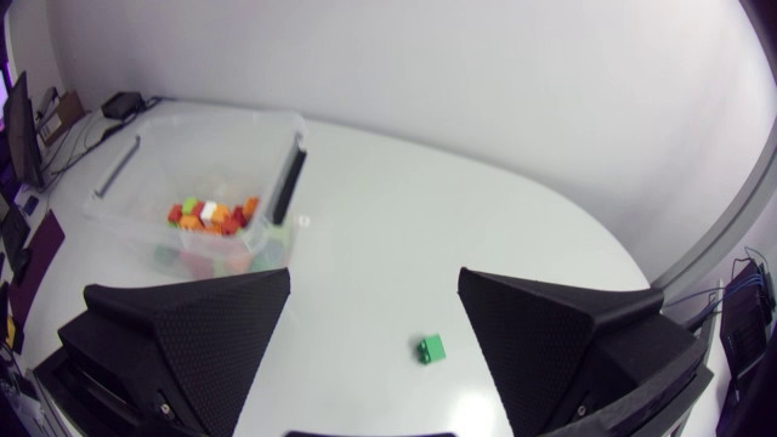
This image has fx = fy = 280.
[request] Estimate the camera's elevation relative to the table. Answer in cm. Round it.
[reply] About 35 centimetres.
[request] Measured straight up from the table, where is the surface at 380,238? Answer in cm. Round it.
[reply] About 0 centimetres.
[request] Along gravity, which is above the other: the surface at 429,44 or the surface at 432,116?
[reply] The surface at 429,44.
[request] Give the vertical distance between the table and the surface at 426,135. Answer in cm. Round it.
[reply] About 2 centimetres.
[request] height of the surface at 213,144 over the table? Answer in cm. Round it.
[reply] About 14 centimetres.
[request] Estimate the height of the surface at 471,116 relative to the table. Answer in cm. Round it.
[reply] About 9 centimetres.
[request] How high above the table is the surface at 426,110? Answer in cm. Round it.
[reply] About 8 centimetres.
